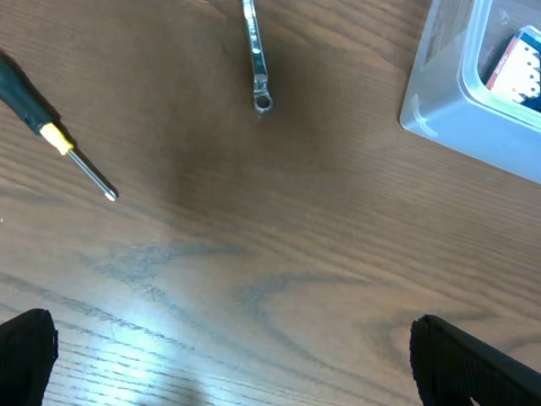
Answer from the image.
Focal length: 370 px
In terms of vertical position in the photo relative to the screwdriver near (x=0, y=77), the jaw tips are further down.
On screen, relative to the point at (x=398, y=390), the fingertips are higher.
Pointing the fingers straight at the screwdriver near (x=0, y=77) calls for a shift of 16.9cm left and 3.8cm up.
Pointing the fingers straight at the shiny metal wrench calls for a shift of 2.2cm right and 2.0cm up.
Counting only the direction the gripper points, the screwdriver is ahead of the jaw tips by 20.5cm.
